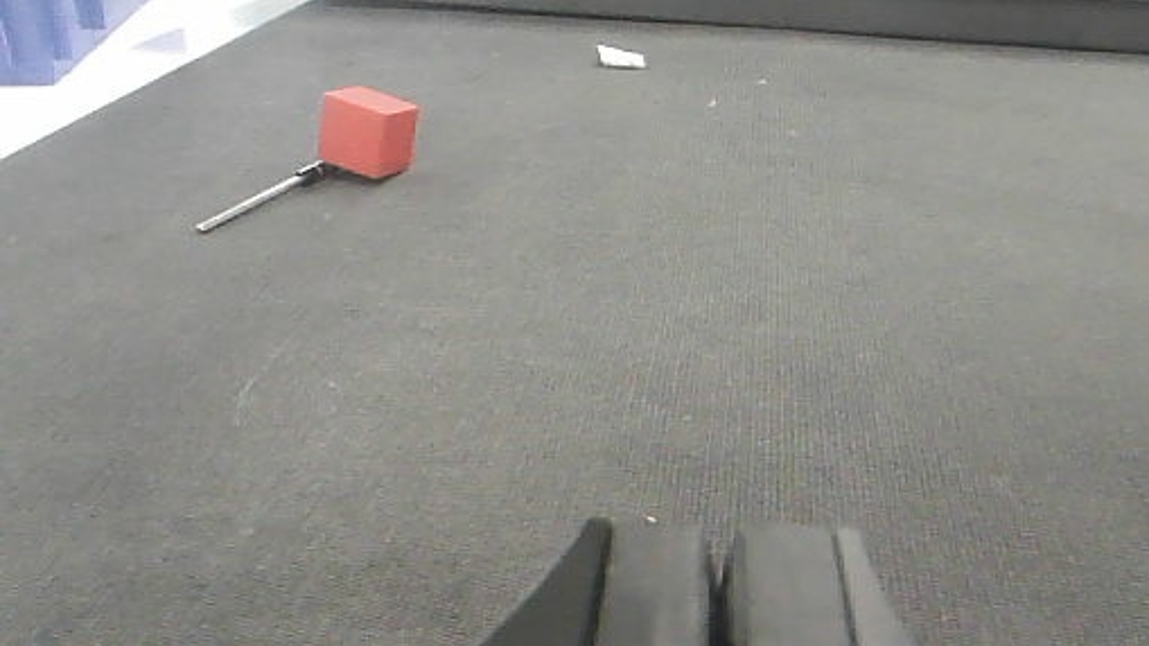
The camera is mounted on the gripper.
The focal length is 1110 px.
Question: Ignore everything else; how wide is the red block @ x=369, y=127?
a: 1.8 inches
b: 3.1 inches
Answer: a

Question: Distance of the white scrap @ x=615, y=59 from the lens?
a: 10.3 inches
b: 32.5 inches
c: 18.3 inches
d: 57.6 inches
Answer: b

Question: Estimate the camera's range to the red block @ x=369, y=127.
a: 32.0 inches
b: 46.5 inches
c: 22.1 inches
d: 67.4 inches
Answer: c

